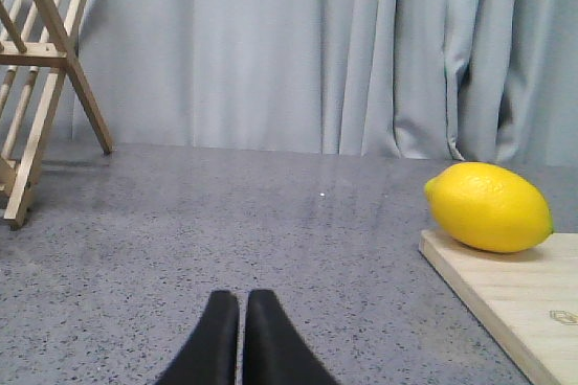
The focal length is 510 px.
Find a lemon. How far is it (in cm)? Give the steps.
Pixel: (481, 203)
Endpoints: (475, 247), (502, 168)
Size in pixels = sqrt((502 - 475)^2 + (247 - 168)^2) = 83 px
Actual size: about 6.3 cm
Distance = focal length * actual size / size in pixels = 510 * 6.3 / 83 = 38.7 cm
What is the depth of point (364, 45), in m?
0.720
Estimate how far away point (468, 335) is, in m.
0.320
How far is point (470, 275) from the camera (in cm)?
36.1
